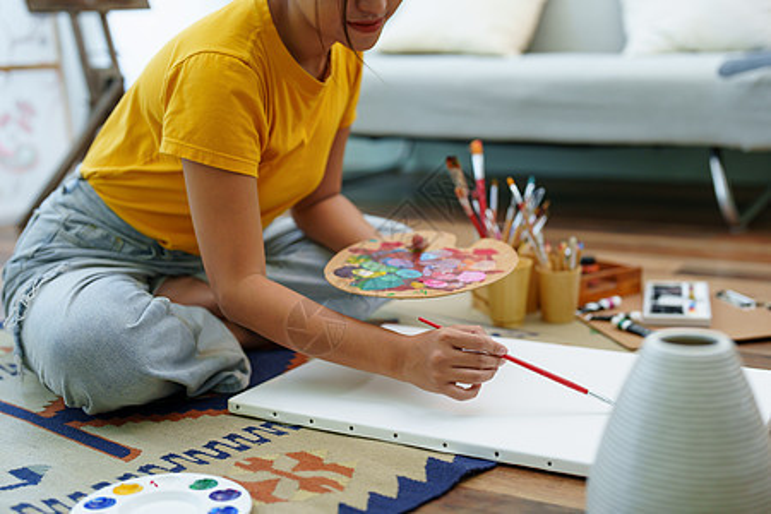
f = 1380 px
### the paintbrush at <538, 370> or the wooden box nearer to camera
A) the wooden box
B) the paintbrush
B) the paintbrush

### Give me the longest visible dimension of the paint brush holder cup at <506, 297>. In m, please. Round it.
0.1 metres

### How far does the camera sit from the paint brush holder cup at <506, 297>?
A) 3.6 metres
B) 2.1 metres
B) 2.1 metres

